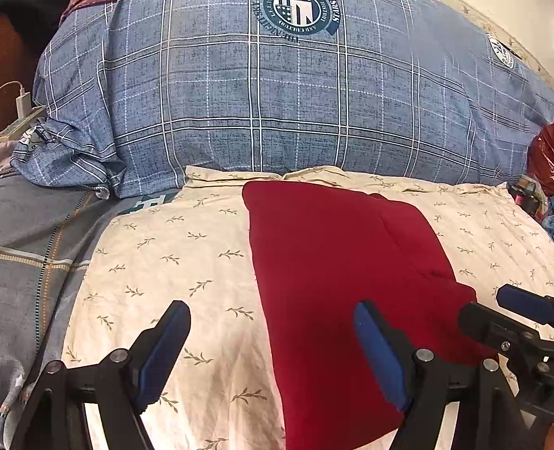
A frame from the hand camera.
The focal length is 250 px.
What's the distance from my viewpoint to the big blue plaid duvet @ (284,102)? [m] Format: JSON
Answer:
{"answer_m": 0.385}
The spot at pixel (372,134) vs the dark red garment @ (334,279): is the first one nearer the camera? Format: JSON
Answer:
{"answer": false}
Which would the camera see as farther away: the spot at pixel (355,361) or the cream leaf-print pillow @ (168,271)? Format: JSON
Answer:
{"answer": "cream leaf-print pillow @ (168,271)"}
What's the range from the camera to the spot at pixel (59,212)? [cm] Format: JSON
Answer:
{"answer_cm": 26.9}
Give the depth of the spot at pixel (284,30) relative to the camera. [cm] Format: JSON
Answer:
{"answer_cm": 34.1}
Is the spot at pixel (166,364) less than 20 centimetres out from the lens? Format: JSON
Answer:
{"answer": true}
